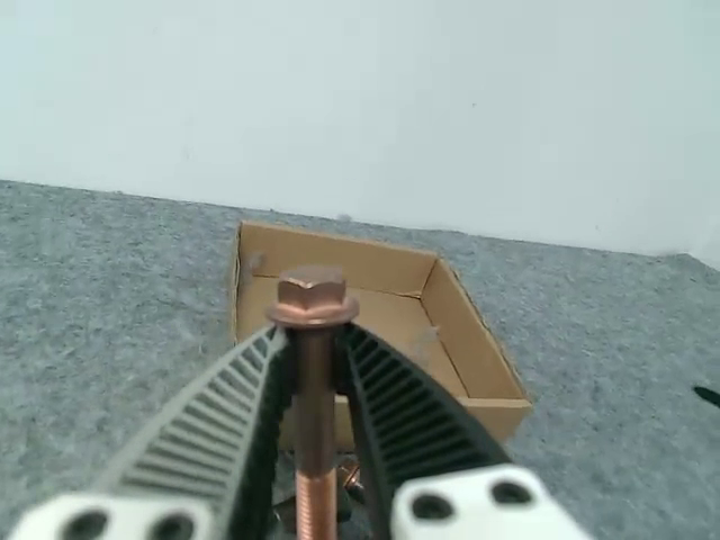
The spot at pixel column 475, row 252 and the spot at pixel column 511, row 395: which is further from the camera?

spot at pixel column 475, row 252

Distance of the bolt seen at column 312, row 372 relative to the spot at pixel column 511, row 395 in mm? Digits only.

214

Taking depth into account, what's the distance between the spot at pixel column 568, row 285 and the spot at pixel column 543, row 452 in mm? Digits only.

264

